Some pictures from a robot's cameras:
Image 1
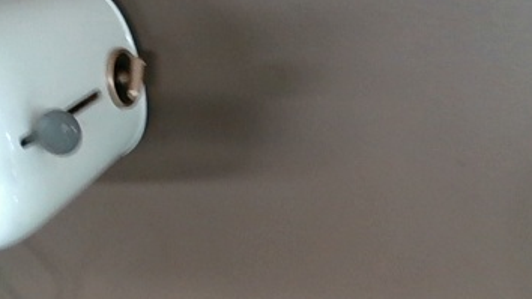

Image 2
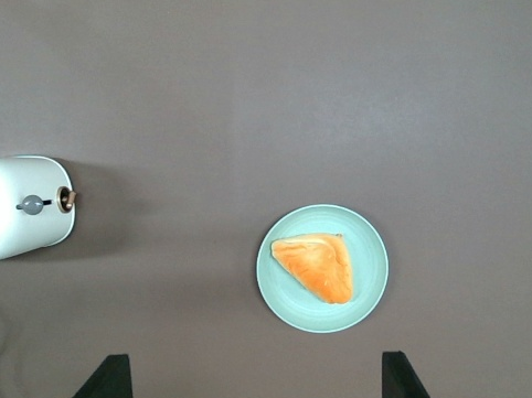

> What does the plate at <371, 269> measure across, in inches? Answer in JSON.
{"result_in": 7.9}
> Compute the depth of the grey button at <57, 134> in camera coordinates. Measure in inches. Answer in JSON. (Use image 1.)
{"result_in": 11.2}
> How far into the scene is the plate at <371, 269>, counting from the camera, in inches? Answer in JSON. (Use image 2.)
{"result_in": 25.7}
